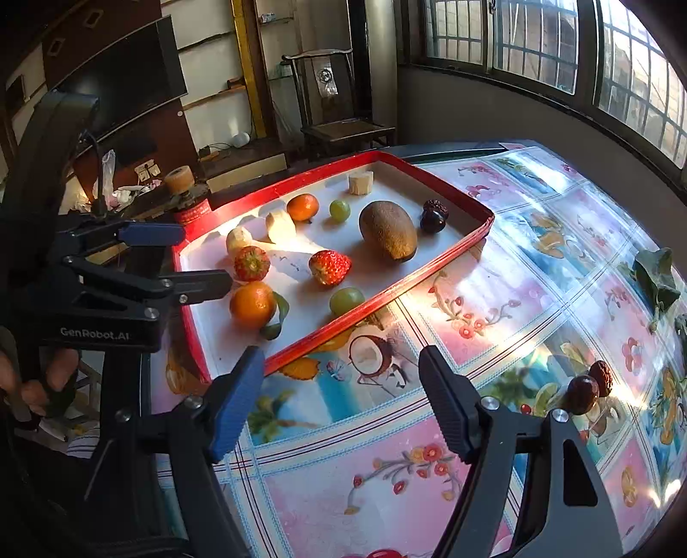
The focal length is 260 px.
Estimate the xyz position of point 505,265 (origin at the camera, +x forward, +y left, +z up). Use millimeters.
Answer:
(219, -159, 17)

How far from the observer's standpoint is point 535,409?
131 millimetres

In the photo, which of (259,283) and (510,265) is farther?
(510,265)

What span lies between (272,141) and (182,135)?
0.69 metres

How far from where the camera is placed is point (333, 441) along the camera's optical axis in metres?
0.14

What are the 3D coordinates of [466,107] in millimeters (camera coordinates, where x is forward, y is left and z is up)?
(1155, -731, 1014)

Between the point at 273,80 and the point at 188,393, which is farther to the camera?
the point at 273,80

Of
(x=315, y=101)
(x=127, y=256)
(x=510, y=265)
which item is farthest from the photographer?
(x=315, y=101)

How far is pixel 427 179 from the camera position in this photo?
0.28 metres

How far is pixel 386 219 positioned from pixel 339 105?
1592 millimetres

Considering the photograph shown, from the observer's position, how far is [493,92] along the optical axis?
94.2cm

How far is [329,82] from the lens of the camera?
124.7 centimetres

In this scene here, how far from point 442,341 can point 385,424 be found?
0.238ft

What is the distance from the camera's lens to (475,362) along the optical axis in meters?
0.16

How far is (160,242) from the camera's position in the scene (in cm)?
17.4

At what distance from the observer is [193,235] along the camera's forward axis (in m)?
0.26

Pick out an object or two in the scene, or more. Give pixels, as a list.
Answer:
- dark screen [125,81]

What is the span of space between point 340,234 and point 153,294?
0.610 ft
